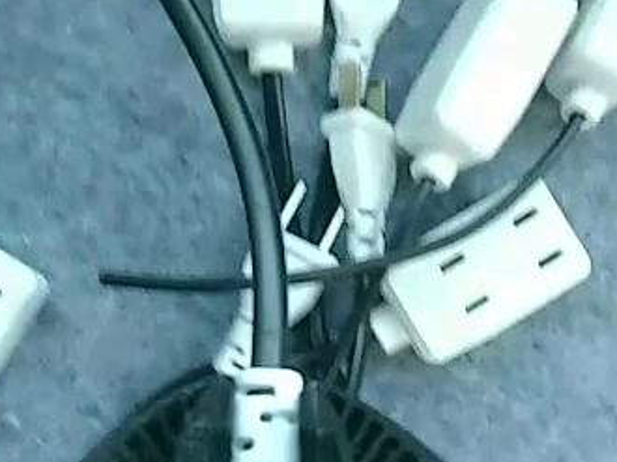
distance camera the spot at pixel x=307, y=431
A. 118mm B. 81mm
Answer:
A. 118mm
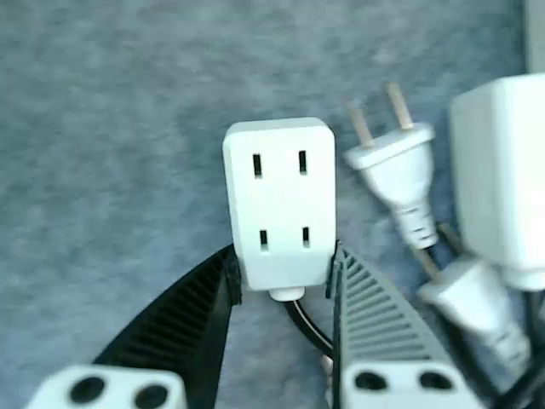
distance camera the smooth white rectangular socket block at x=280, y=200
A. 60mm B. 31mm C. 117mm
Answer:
C. 117mm
